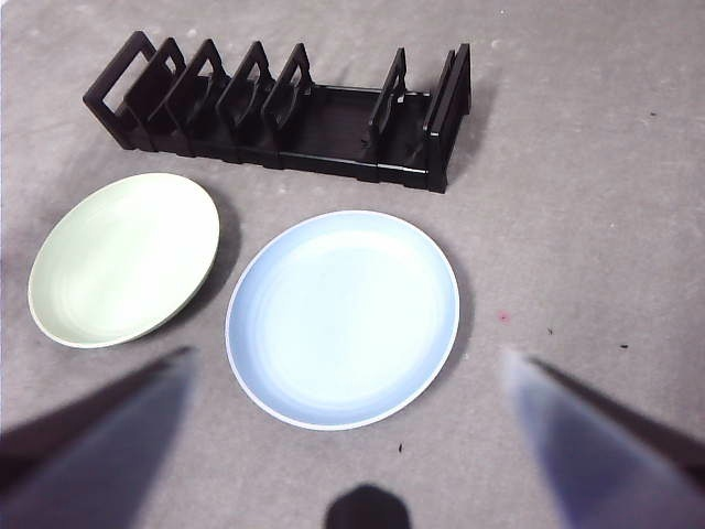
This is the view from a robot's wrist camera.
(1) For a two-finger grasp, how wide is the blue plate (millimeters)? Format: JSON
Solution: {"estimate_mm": 203}
